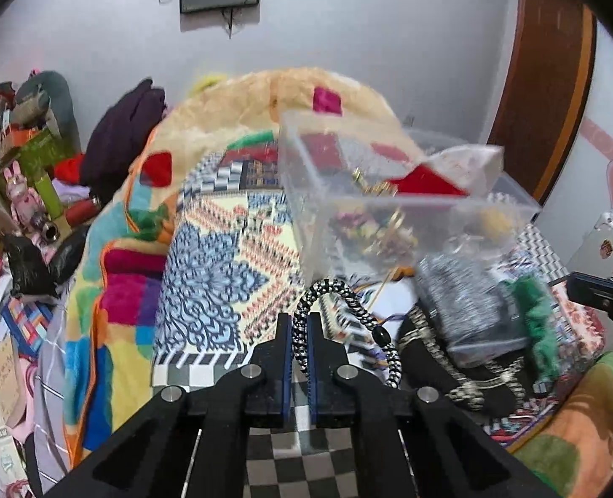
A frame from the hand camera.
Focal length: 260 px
The fleece blanket seen at (x=225, y=110) is at a depth of 57 cm.
The spot at (x=254, y=107) is at a depth of 57 cm.
The spot at (x=412, y=237) is at a depth of 18 cm.
